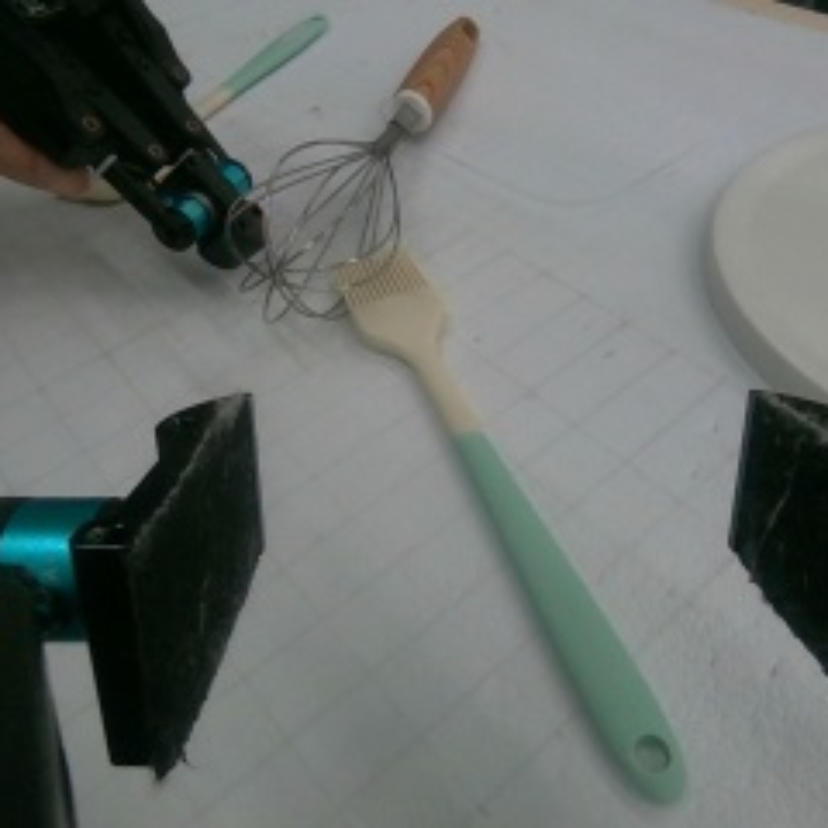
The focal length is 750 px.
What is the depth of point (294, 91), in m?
0.40
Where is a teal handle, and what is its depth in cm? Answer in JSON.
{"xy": [622, 705], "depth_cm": 16.6}
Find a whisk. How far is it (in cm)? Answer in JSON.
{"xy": [326, 198], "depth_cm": 32.6}
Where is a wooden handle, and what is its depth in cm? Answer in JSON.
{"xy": [432, 77], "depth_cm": 35.6}
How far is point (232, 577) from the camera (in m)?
0.09
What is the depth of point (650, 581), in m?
0.19
